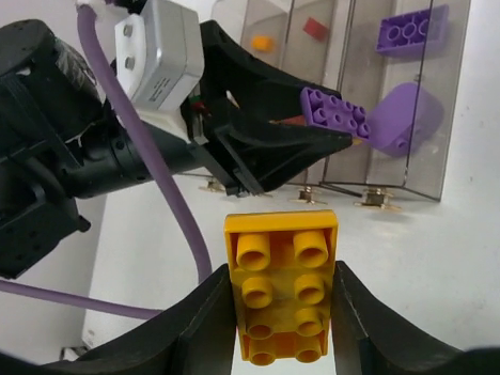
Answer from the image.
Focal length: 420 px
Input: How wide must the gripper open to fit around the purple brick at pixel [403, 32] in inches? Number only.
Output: 1.6
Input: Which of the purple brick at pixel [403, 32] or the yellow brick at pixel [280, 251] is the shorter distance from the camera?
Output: yellow brick
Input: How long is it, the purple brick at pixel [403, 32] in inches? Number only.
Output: 2.4
